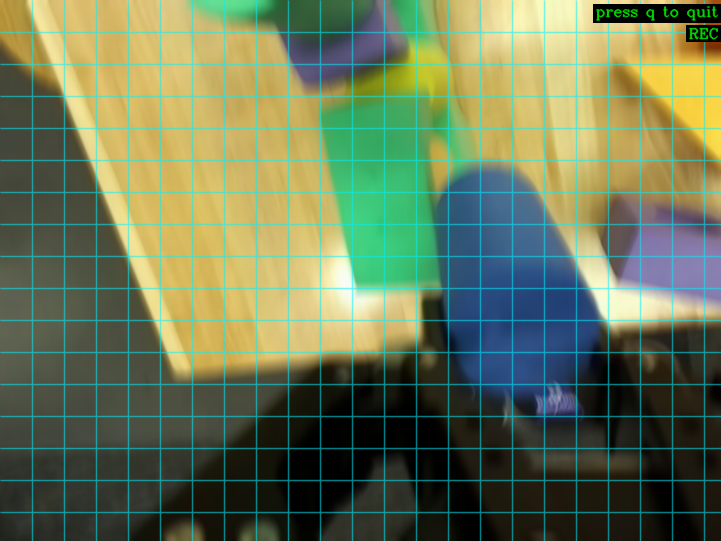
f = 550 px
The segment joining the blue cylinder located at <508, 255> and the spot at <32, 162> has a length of 6.5 ft.
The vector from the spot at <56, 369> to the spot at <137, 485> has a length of 1.7 ft.
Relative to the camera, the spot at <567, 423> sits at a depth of 3.2 ft.
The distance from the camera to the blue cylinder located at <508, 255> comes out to 0.5 ft.
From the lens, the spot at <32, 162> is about 5.9 ft away.
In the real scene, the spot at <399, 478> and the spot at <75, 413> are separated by 4.0 ft, point to point.
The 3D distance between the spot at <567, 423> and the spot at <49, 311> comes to 5.8 ft.
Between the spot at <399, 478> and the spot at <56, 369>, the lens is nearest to the spot at <399, 478>.
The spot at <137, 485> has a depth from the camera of 7.1 ft.
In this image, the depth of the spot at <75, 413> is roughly 7.0 ft.
